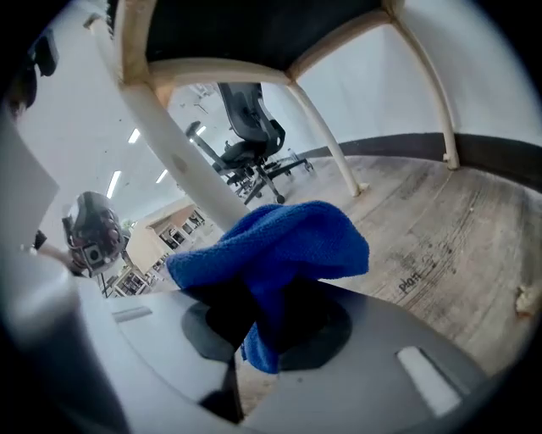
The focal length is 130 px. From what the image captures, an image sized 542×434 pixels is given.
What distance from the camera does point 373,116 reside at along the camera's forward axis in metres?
0.321

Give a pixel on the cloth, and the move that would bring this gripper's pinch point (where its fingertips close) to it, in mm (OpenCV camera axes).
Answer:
[271,251], offset (7, -29, -27)

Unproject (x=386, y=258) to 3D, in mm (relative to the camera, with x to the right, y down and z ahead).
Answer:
(205, 80, 175)

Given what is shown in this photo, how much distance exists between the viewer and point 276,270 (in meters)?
0.082

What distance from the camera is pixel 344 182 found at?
0.463m

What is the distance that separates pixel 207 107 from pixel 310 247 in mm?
4833

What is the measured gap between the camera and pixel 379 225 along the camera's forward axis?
233 mm

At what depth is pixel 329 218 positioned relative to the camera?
0.083 meters

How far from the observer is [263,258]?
0.262 feet

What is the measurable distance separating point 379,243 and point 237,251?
0.890ft

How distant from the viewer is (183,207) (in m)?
1.901

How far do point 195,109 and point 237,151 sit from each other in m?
4.089

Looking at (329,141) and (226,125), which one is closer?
(329,141)

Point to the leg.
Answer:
[183, 165]

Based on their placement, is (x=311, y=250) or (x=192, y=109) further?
(x=192, y=109)

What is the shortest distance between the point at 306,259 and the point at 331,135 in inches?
13.73

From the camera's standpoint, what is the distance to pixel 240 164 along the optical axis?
2.616 feet

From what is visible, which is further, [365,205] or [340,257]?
[365,205]

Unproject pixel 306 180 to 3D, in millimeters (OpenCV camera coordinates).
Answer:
(222, -204, 769)
